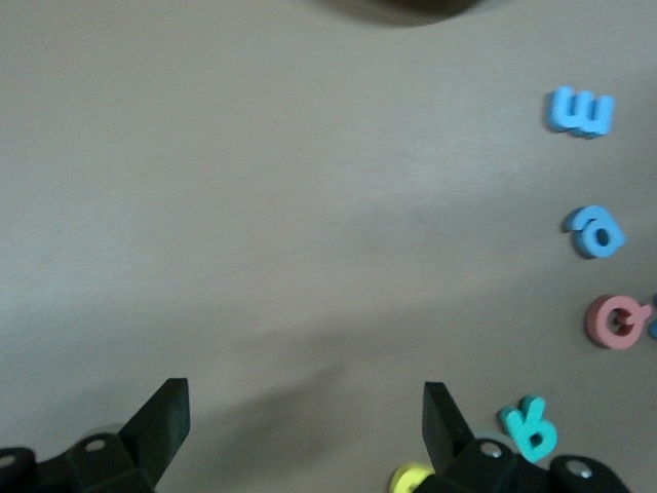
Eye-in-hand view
Question: For this image, determine the depth of pixel [592, 444]. Reply in plain English.
Answer: Maybe 9.7 inches.

Question: distance from camera to pixel [244, 383]? Reply in plain English.
Answer: Approximately 8.6 inches.

Question: What's the depth to pixel [484, 232]? Reply in plain English.
Answer: The depth is 9.3 inches.

Question: depth from camera for pixel [594, 264]
Reply in plain English.
Answer: Roughly 9.7 inches from the viewpoint.

